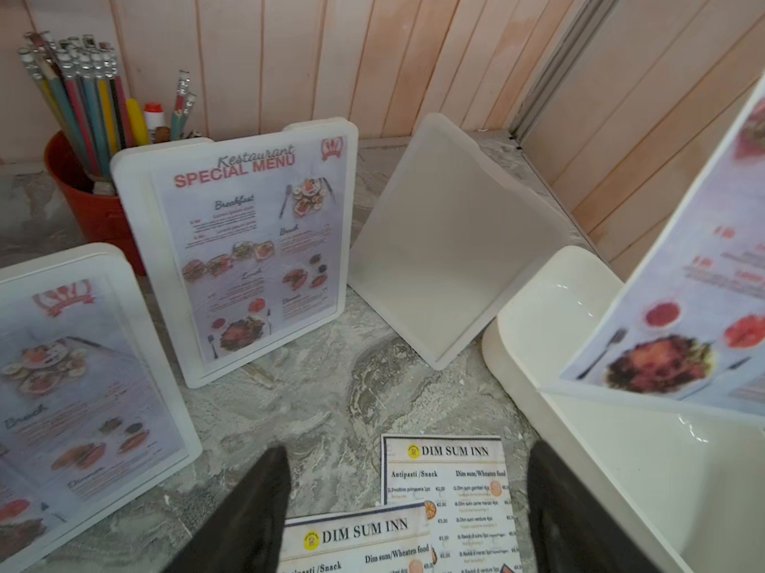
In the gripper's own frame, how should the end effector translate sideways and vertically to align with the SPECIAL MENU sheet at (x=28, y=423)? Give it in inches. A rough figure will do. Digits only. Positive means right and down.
[-8, 3]
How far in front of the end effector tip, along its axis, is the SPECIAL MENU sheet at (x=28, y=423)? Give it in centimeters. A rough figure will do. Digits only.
7
